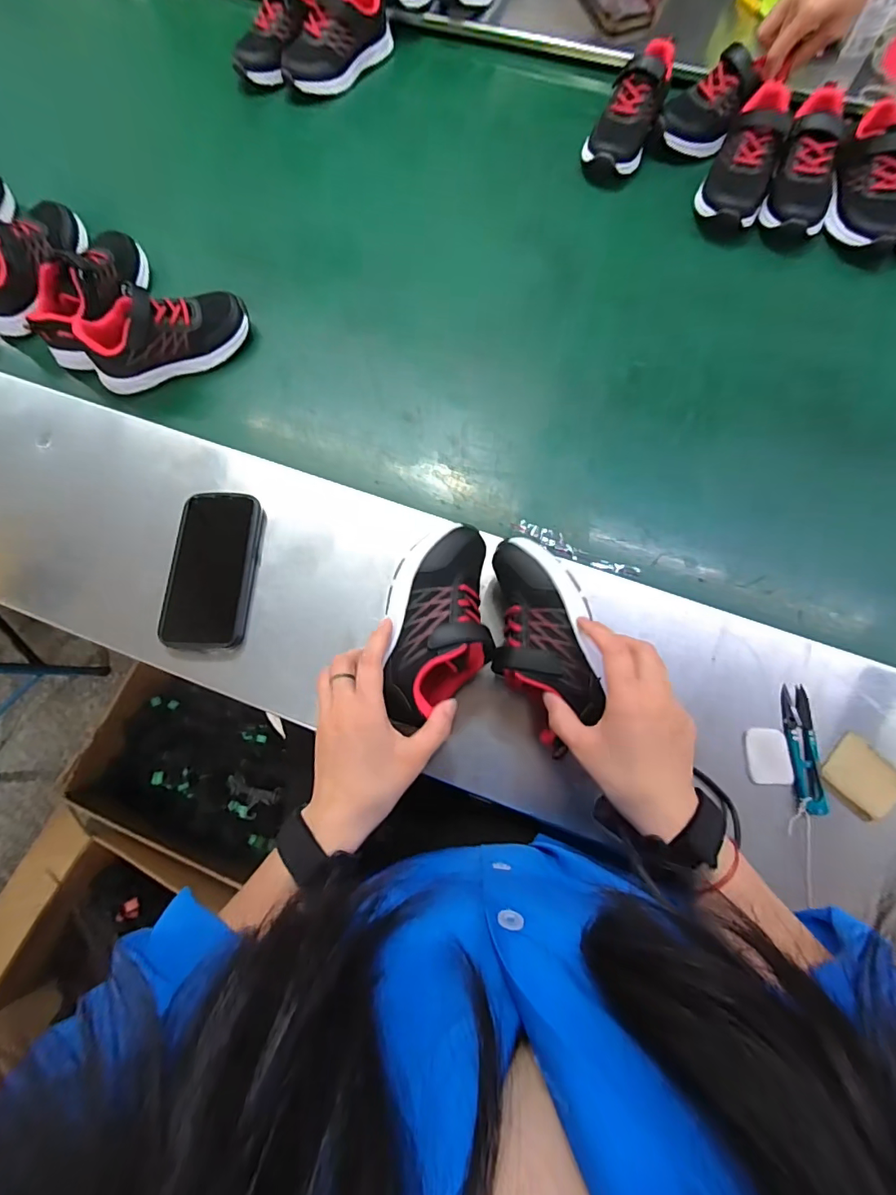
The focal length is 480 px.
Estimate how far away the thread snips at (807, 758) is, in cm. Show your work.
Edges: (791, 688), (813, 816)
True span across the line of sight ≈ 11.5 cm
Apparent span = √((813 - 791)² + (816 - 688)²) = 130 px
Distance = focal length × true span / apparent span = 480 × 11.5 / 130 = 42.5 cm
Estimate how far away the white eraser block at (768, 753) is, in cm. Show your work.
Edges: (768, 728), (768, 786)
True span across the line of sight ≈ 5.2 cm
Apparent span = 786 - 728 = 58 px
Distance = focal length × true span / apparent span = 480 × 5.2 / 58 = 43.0 cm
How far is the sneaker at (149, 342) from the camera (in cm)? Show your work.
Edges: (86, 356), (243, 305)
True span across the line of sight ≈ 19.5 cm
Apparent span = √((243 - 86)² + (356 - 305)²) = 165 px
Distance = focal length × true span / apparent span = 480 × 19.5 / 165 = 56.7 cm
